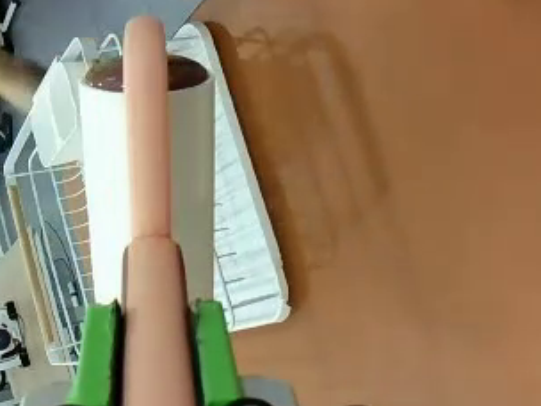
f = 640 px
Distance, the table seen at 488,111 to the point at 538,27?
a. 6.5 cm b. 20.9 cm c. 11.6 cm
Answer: a. 6.5 cm
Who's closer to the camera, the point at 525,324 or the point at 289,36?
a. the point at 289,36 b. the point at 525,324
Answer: b. the point at 525,324
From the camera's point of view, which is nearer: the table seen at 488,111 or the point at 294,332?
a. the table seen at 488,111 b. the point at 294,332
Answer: a. the table seen at 488,111
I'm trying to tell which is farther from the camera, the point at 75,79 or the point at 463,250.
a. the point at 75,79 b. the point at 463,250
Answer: a. the point at 75,79
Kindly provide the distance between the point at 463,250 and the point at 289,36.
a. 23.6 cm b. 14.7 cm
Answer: a. 23.6 cm
